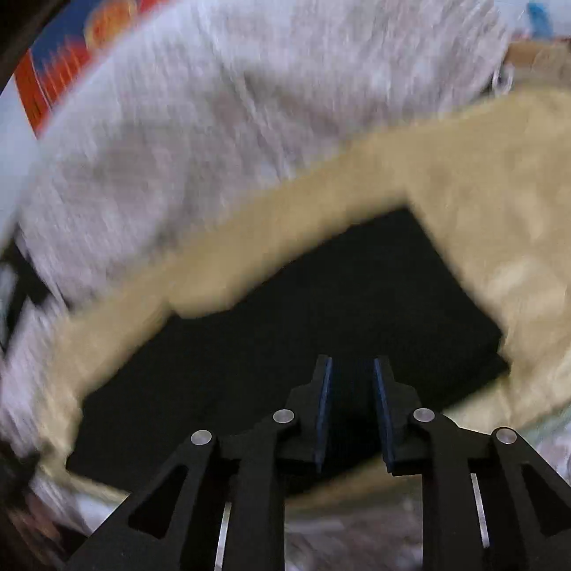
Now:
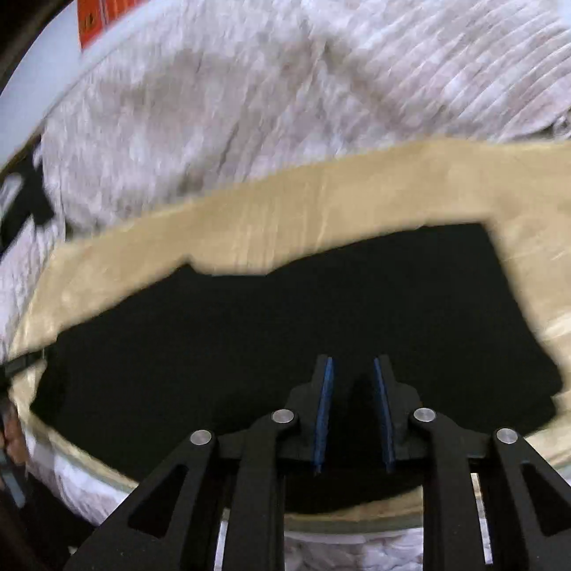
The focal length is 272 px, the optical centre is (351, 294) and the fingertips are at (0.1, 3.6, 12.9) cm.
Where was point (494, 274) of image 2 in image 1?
[423, 250]
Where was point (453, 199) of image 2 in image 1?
[388, 190]
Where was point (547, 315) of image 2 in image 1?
[486, 274]
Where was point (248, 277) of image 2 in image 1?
[226, 310]
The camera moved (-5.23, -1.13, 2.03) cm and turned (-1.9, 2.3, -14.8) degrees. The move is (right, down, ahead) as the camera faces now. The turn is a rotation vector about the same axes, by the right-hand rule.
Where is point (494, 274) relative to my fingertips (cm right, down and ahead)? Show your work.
Match in image 1: (423, 250)
Lens distortion: too large to triangulate
Estimated depth ≈ 18.9 cm
Right of the camera ≈ 11.1 cm
Down from the camera ≈ -1.6 cm
From the fingertips = (right, down, depth) − fingertips = (11.1, -1.6, 18.9) − (0.1, 3.6, 12.9) = (11.0, -5.2, 6.0) cm
Between the fingers? no
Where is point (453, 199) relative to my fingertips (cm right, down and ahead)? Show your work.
Match in image 1: (388, 190)
Lens distortion: too large to triangulate
Estimated depth ≈ 28.0 cm
Right of the camera ≈ 11.6 cm
Down from the camera ≈ -10.7 cm
From the fingertips = (right, down, depth) − fingertips = (11.6, -10.7, 28.0) − (0.1, 3.6, 12.9) = (11.5, -14.3, 15.1) cm
Between the fingers? no
